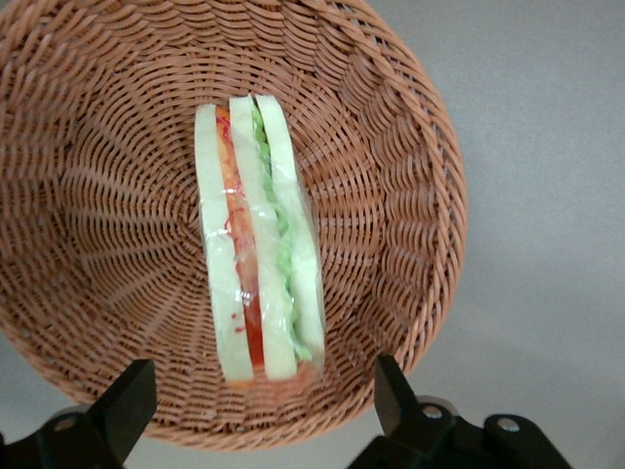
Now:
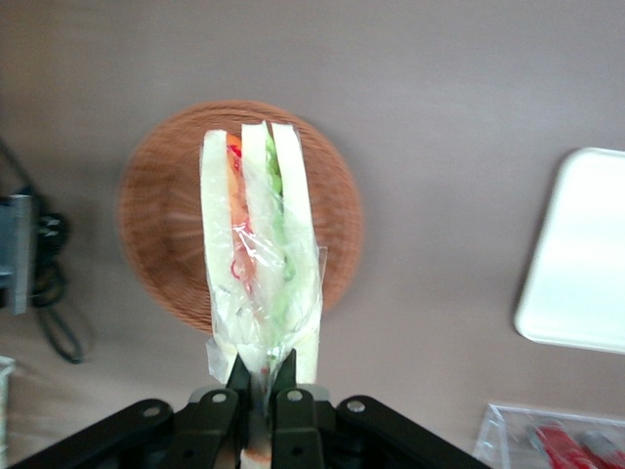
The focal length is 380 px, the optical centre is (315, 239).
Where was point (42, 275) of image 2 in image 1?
out of view
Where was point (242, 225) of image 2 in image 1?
moved
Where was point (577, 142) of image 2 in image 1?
out of view
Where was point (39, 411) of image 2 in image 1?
out of view
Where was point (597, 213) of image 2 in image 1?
out of view
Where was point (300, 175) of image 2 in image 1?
moved
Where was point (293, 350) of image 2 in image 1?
moved
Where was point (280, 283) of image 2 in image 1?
moved
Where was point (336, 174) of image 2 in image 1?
[439, 180]
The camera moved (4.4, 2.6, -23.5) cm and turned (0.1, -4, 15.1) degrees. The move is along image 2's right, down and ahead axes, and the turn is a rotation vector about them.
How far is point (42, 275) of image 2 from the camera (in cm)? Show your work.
In image 1: out of view, so can't triangulate
Estimated depth ≈ 52.4 cm
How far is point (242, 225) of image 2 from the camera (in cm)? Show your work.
In image 1: it moved, so can't triangulate
Estimated depth ≈ 15.7 cm
